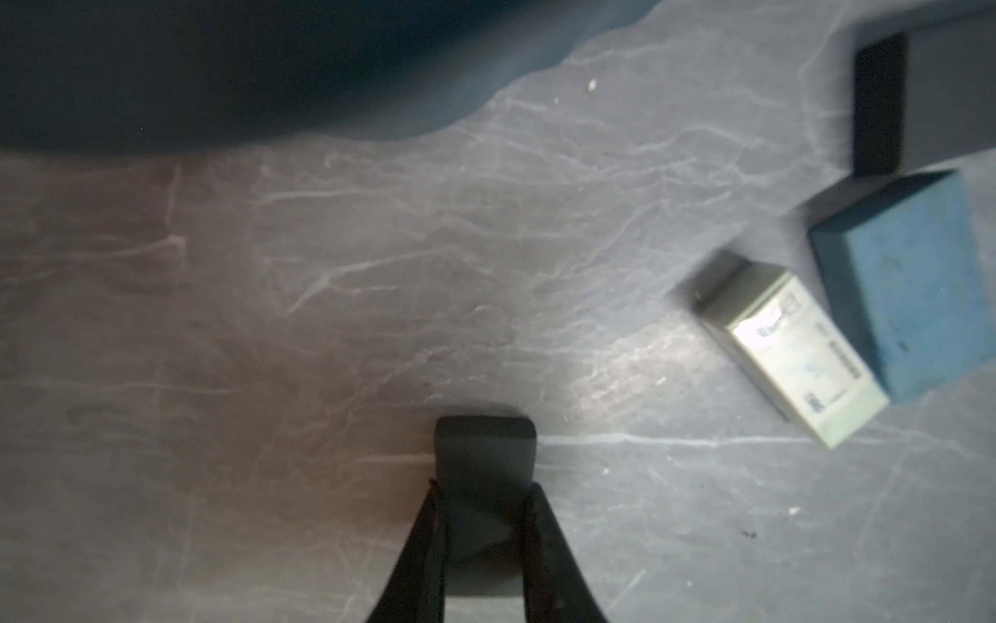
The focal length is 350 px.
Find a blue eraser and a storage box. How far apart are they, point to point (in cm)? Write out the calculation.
Blue eraser: at (894, 249), depth ≈ 7.4 cm
Storage box: at (765, 319), depth ≈ 7.5 cm
Gap in the image plane ≈ 3.0 cm
Depth gap = 7.5 - 7.4 = 0.1 cm
Distance = sqrt(gap in the image plane^2 + depth gap^2) = sqrt(3.0^2 + 0.1^2) = 3.0 cm
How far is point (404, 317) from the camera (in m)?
0.086
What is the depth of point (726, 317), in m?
0.077
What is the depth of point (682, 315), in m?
0.086
